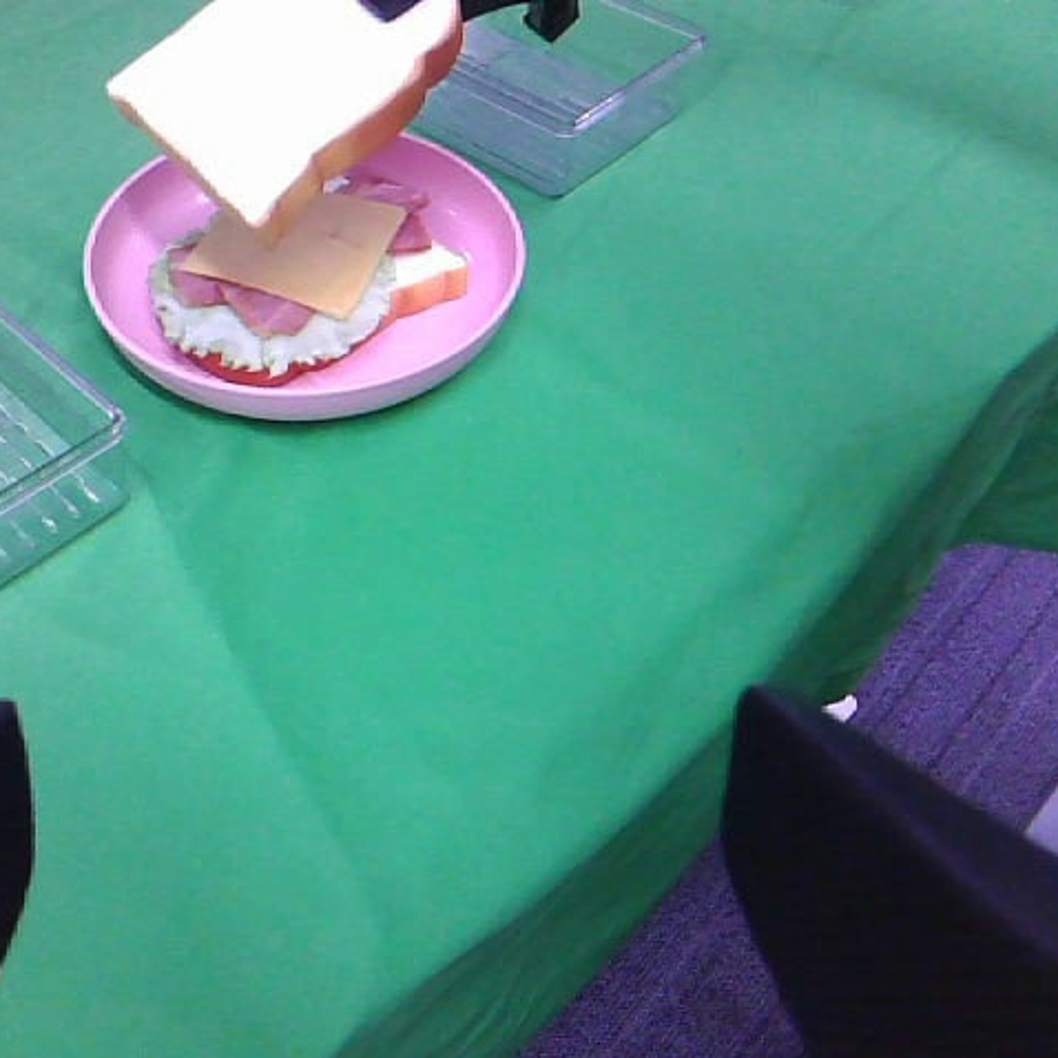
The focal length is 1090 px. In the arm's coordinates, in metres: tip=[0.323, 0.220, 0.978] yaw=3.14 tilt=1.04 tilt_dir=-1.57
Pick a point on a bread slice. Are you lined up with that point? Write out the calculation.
Bread slice: pixel (273, 94)
Going straight down, the gripper lands: below the picture
Gap right in the picture: about -0.037 m
Gap up in the picture: about 0.341 m
Picture right, in the arm's axes = (cos(yaw), sin(yaw)) = (cos(3.14), sin(3.14)) = (-1.000, 0.002)
Picture up, in the arm's axes = (-sin(yaw), cos(yaw)) = (-0.002, -1.000)
Move = gap right * picture right + gap up * picture up = -0.037 * (-1.000, 0.002) + 0.341 * (-0.002, -1.000) = (0.036, -0.341) m
New position = tip + move = (0.323, 0.220) + (0.036, -0.341) = (0.359, -0.121) m
Distance to move = sqrt(0.036^2 + (-0.341)^2) = 0.343 m
Lined up (within 0.02 m)? 0.343 >= 0.02, so no
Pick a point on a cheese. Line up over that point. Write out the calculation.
Cheese: pixel (322, 264)
Going straight down, the gripper lands: below the picture
Gap right in the picture: about -0.021 m
Gap up in the picture: about 0.349 m
Picture right, in the arm's axes = (cos(yaw), sin(yaw)) = (cos(3.14), sin(3.14)) = (-1.000, 0.002)
Picture up, in the arm's axes = (-sin(yaw), cos(yaw)) = (-0.002, -1.000)
Move = gap right * picture right + gap up * picture up = -0.021 * (-1.000, 0.002) + 0.349 * (-0.002, -1.000) = (0.020, -0.349) m
New position = tip + move = (0.323, 0.220) + (0.020, -0.349) = (0.343, -0.129) m
Distance to move = sqrt(0.020^2 + (-0.349)^2) = 0.350 m
Lined up to begin with (within 0.02 m)? 0.350 >= 0.02, so no
